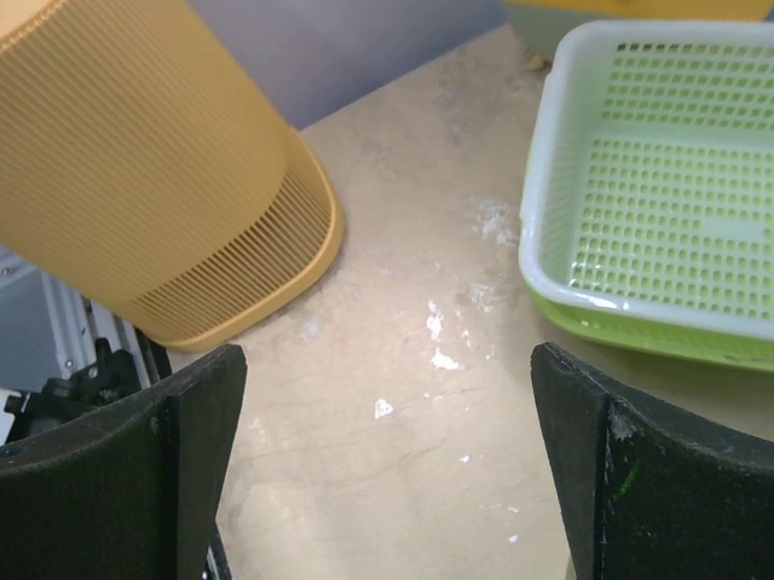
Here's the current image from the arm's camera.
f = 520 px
- Give the distance from the end effector fingertips to the pale green perforated plastic basket at (x=709, y=247). Report lengths in cm. Answer in a sentence.
- The pale green perforated plastic basket at (x=709, y=247) sits 42.5 centimetres from the gripper's fingertips.
- Would the hand remain short of the yellow ribbed bin at (x=75, y=121) following a 8 centimetres forward move along its axis? Reply YES or NO.
- YES
- What lateral offset do the fingertips have to make up to be aligned with the yellow ribbed bin at (x=75, y=121), in cm? Answer in a sentence.
- The lateral shift required before the jaws line up with the yellow ribbed bin at (x=75, y=121) is 19.1 centimetres to the left.
